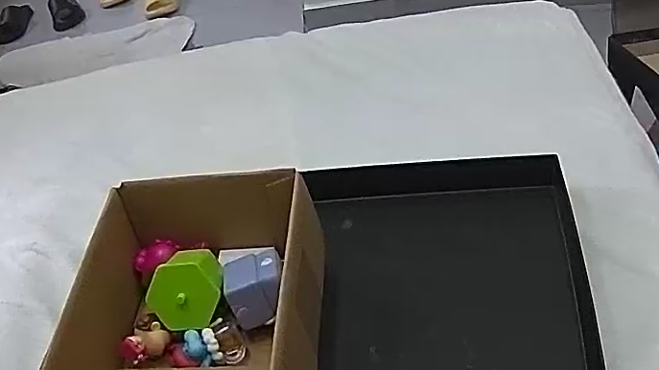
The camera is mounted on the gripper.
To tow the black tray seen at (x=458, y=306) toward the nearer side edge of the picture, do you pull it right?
yes
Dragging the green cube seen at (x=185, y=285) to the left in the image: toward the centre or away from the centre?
away from the centre
